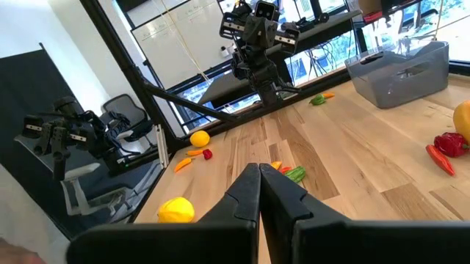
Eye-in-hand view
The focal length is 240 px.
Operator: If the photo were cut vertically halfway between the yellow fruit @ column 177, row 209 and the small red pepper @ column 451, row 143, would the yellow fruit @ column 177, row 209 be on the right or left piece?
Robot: left
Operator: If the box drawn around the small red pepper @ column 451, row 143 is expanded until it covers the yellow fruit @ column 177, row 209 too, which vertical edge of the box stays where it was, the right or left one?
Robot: right
